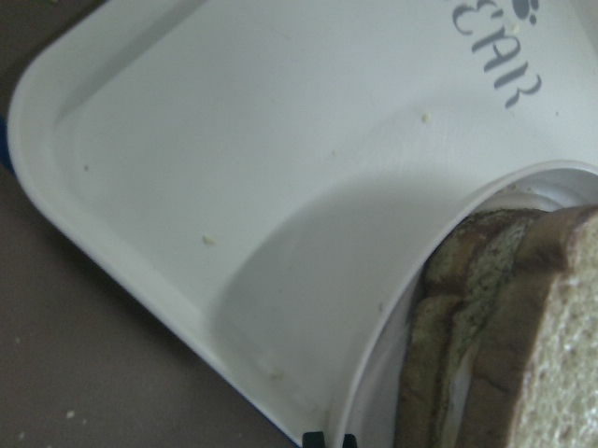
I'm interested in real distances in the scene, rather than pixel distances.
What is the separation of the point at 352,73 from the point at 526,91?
0.10 meters

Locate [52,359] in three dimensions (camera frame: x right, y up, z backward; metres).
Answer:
(-0.082, -0.045, -0.145)

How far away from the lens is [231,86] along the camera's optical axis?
0.530 feet

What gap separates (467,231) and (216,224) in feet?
0.30

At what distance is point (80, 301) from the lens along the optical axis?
14.7cm

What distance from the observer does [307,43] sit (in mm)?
172

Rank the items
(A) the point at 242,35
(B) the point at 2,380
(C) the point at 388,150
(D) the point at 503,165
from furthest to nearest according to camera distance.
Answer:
(D) the point at 503,165
(C) the point at 388,150
(A) the point at 242,35
(B) the point at 2,380

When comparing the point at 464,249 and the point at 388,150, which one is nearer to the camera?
the point at 464,249

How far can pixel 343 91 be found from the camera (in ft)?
0.59

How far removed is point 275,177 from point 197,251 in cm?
4.1

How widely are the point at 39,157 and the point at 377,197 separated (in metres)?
0.13

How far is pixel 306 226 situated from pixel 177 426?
0.293 ft

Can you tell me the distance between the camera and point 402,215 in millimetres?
192

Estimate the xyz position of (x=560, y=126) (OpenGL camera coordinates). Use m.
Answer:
(0.138, 0.053, -0.230)

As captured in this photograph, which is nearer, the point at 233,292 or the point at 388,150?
the point at 233,292

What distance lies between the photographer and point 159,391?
158 mm

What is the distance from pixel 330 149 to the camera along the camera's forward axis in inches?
6.98

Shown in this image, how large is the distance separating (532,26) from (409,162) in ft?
0.35

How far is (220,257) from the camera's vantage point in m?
0.16

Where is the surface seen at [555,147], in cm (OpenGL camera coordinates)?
(13.5, 4.2, -22.9)

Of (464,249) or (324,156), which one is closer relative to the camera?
(464,249)

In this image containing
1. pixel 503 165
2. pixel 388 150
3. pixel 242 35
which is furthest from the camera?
pixel 503 165

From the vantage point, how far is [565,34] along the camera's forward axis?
0.23 meters
